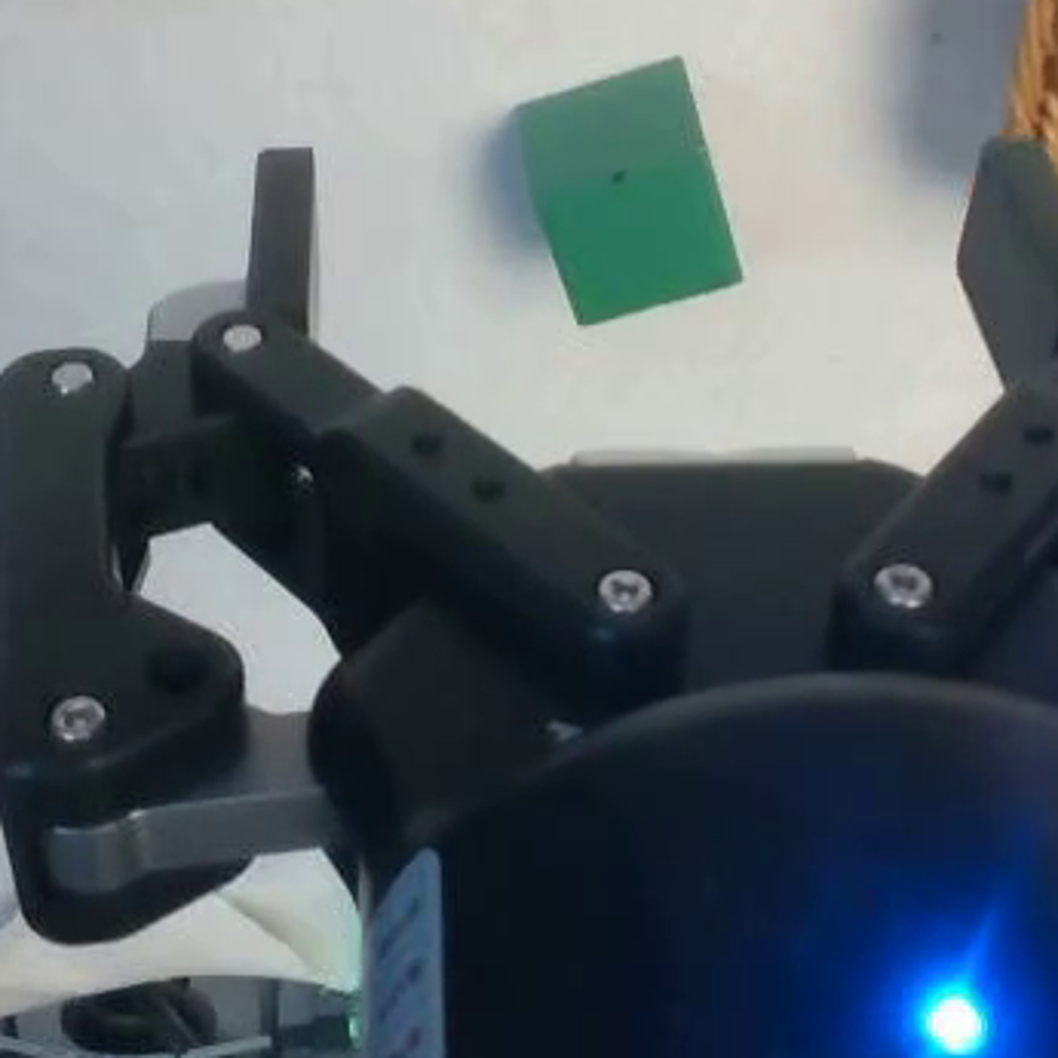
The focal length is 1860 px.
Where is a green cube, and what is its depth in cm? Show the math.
Pixel: (611, 148)
Edge pixels: (594, 85), (657, 306)
Apparent span = sqrt((657 - 594)^2 + (306 - 85)^2) = 230 px
Real span: about 6.7 cm
Distance = focal length * real span / apparent span = 1860 * 6.7 / 230 = 54.2 cm
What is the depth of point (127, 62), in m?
0.539
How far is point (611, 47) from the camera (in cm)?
54.0
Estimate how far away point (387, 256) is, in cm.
58.5
